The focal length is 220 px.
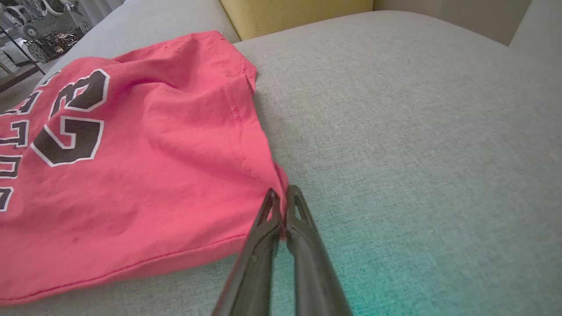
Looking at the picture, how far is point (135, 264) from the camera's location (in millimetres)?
113

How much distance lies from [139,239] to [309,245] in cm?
10.3

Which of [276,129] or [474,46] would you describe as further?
[474,46]

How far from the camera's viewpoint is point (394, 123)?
165mm

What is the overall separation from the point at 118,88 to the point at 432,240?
252mm

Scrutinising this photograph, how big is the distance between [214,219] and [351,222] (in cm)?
7.7

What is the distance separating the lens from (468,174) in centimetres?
13.2

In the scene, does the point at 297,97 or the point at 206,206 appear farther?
the point at 297,97

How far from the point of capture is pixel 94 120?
0.558 feet

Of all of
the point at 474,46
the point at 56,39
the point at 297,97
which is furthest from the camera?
the point at 56,39

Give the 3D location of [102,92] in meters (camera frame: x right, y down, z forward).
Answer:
(-0.146, -0.068, 0.172)

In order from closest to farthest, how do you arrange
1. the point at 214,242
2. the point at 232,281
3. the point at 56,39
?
the point at 232,281 → the point at 214,242 → the point at 56,39

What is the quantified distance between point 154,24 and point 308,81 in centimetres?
60.5

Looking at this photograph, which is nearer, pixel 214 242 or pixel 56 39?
pixel 214 242

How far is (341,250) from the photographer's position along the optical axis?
0.119 metres

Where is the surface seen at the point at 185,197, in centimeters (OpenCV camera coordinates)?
(-6.0, 1.4, 13.5)

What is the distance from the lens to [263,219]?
0.291 feet

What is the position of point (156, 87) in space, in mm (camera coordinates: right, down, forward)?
(-108, -76, 184)

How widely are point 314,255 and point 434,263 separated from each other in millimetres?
82

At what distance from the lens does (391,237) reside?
11.9 cm

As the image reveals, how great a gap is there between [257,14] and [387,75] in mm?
375

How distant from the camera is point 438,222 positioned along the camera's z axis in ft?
0.392

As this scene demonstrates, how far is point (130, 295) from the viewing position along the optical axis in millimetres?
119
